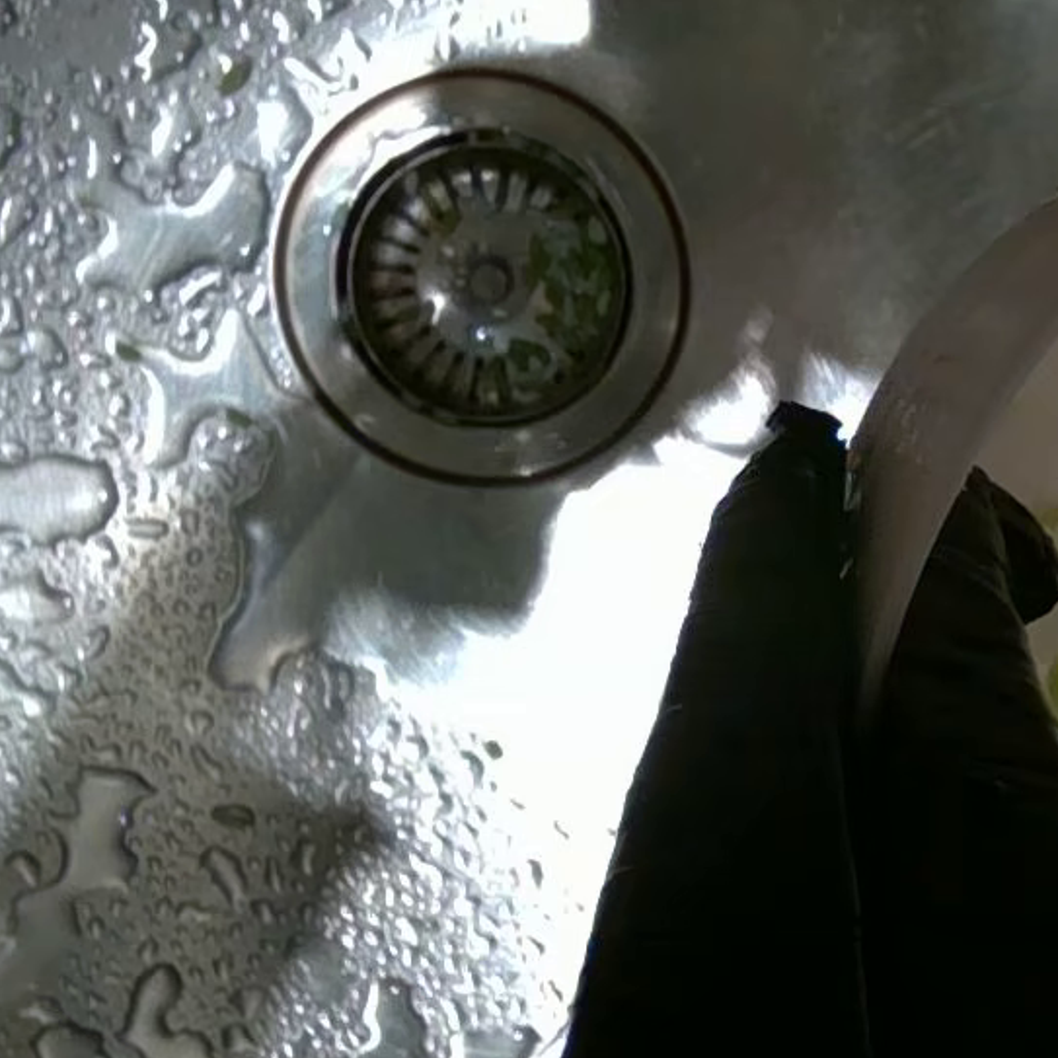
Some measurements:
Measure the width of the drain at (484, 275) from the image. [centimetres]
11.9 centimetres
